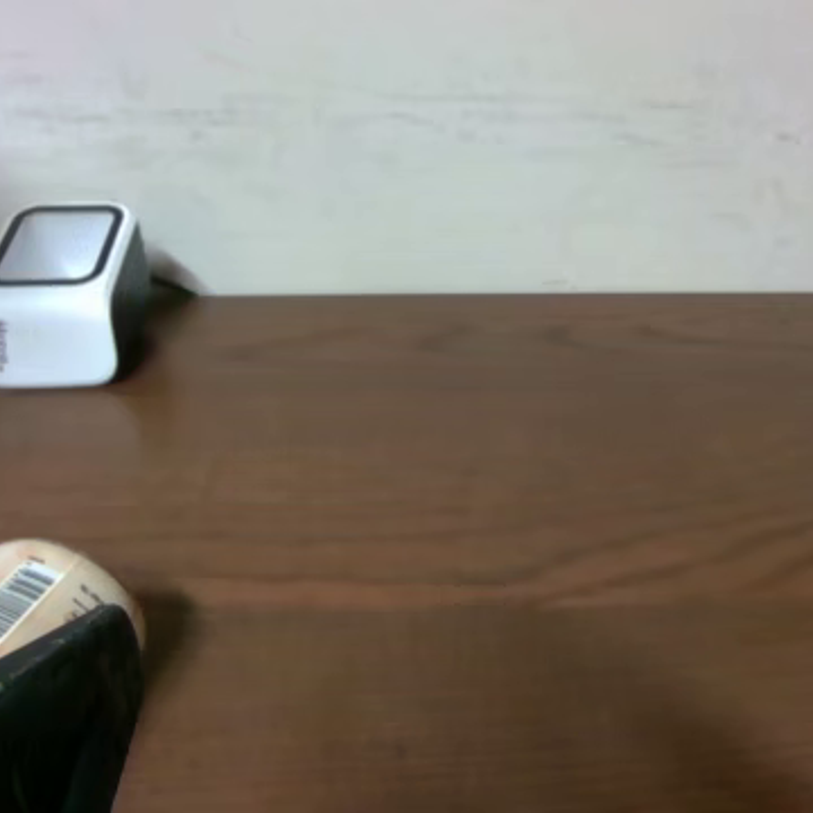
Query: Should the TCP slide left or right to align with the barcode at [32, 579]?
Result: left
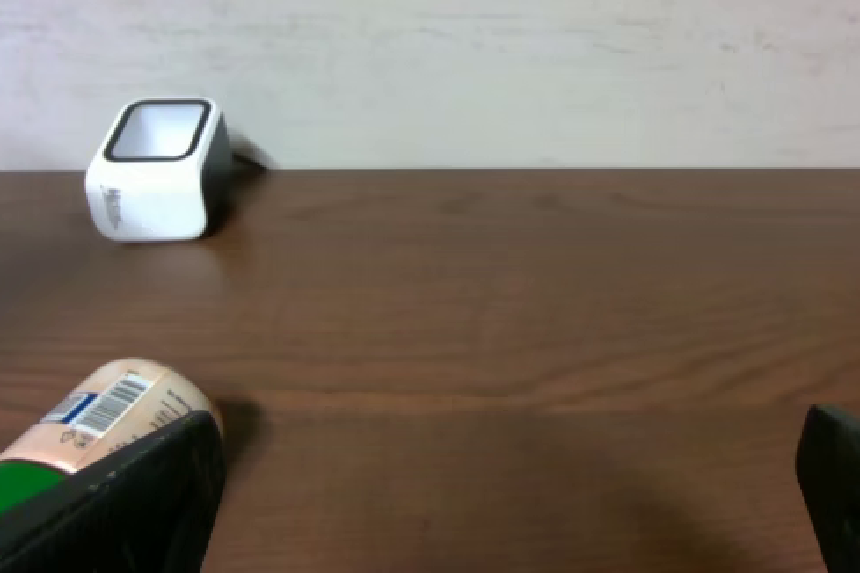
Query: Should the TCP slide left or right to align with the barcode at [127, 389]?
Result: left
